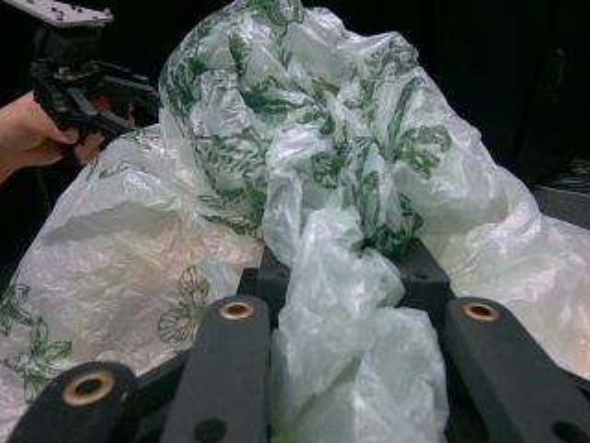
[request] The bag near (327, 213) to pixel (334, 397), how far? Roughly is fine.
[reply] My estimate is 4 centimetres.
[request] How do pixel (546, 72) and pixel (388, 198) compare, which is closer to the camera?
[reply] It's pixel (388, 198).
[request] Is the gap between the camera and the bag near (327, 213) smaller than 14 centimetres? Write 1 for yes and 0 for no.
[reply] 1
[request] distance camera pixel (233, 340)
Roughly is fine.
[reply] Roughly 7 centimetres from the viewpoint.
[request] Is pixel (541, 283) further back in the scene than pixel (334, 397)? Write 1 for yes and 0 for no.
[reply] 1
[request] From the camera's point of view, is pixel (325, 61) more than 10 centimetres away? Write 1 for yes and 0 for no.
[reply] 1
[request] how far away is pixel (242, 45) from the camera in this shot
Roughly is fine.
[reply] I'd say 12 centimetres.
[request] Pixel (388, 198) and pixel (242, 45): distance? Roughly is fine.
[reply] I'd say 7 centimetres.
